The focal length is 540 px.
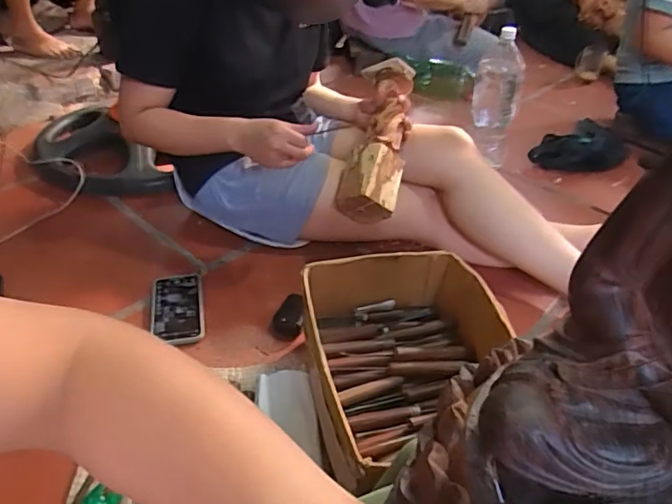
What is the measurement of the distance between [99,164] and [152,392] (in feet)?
3.54

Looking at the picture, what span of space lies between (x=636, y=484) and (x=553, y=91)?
168.3 cm

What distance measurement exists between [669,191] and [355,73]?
1655 mm

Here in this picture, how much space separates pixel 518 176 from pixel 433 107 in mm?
431

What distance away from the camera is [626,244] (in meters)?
0.25

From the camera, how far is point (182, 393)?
24.8cm

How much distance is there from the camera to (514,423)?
0.24m

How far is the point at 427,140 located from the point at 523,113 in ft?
2.12

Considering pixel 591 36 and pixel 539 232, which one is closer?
pixel 539 232

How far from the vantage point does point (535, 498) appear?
25.6 cm

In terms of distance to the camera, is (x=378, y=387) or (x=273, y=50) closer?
(x=378, y=387)

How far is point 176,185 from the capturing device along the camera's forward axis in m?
1.09

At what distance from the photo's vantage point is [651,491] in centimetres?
23.5

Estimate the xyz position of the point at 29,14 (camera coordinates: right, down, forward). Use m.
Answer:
(-0.808, -0.626, 1.435)

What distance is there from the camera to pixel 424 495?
270 millimetres

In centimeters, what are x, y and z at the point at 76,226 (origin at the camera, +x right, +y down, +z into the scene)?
(-51.3, -5.0, 107.5)

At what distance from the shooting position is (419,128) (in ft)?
3.25

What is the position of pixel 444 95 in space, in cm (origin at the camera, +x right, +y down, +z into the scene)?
(32.8, -47.1, 161.9)

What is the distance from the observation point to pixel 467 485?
264mm

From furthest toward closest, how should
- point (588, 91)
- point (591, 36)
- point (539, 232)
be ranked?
point (591, 36) → point (588, 91) → point (539, 232)

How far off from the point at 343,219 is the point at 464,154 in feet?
0.81

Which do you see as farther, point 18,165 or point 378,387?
point 18,165

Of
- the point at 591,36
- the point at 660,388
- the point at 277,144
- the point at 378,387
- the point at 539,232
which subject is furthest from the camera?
the point at 591,36
